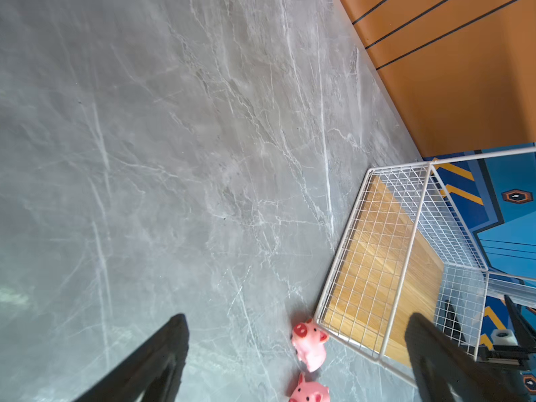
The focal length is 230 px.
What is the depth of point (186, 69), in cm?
17.3
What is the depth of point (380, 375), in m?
0.339
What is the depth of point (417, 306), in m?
0.384
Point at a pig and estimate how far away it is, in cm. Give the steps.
Position in the image: (308, 336)
Edges: (296, 325), (324, 360)
Size in the image = sqrt((324 - 296)**2 + (360 - 325)**2) = 45 px
Physical size ~ 4.2 cm
Distance from the camera = focal length * physical size / size in the image = 230 * 4.2 / 45 = 21.5 cm
